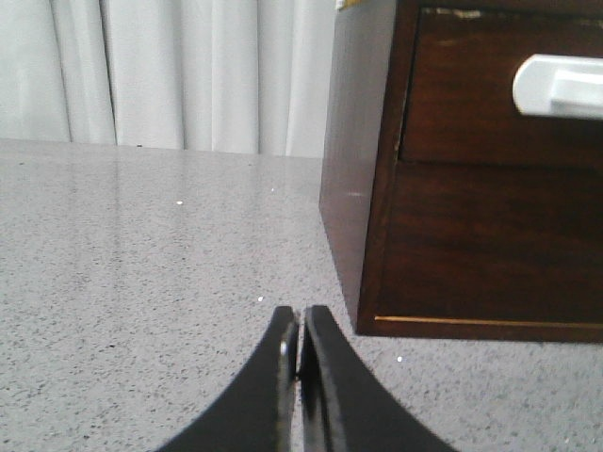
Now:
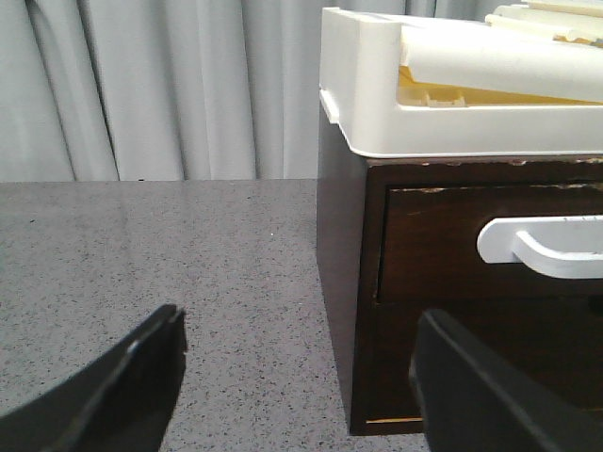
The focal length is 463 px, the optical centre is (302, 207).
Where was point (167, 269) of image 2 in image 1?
[160, 205]
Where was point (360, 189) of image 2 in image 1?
[387, 23]
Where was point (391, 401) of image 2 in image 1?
[405, 291]
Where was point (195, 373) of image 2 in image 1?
[184, 278]
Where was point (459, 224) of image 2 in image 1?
[494, 62]
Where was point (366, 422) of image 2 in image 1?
[375, 318]
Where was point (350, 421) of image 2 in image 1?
[356, 318]
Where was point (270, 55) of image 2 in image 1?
[282, 24]
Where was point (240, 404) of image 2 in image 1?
[233, 303]
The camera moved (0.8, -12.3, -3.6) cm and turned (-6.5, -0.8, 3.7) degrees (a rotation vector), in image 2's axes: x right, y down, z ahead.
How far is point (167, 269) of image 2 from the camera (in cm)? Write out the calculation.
Same point in image 1: (160, 205)
Lens distortion: small
Without the rotation = (160, 205) rotated by (6.5, 0.8, -3.7) degrees = (165, 161)
Shift in y = 161 - 269 = -108 px
Pixels from centre = 161 - 207 = -46 px
Depth = (focal length × move down - pixels from centre × move ahead) / shift = (463 × (-12.3) - (-46) × (-3.6)) / (-108) = (-5694.9 - 165.6) / (-108) = -5860.5 / (-108) = 54.3 cm
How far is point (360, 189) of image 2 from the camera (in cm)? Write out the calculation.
Same point in image 1: (387, 23)
Lens distortion: small
Without the rotation = (387, 23) rotated by (6.5, 0.8, -3.7) degrees = (384, -47)
Shift in y = -47 - 189 = -236 px
Pixels from centre = -47 - 207 = -254 px
Depth = (focal length × move down - pixels from centre × move ahead) / shift = (463 × (-12.3) - (-254) × (-3.6)) / (-236) = (-5694.9 - 914.4) / (-236) = -6609.3 / (-236) = 28.0 cm
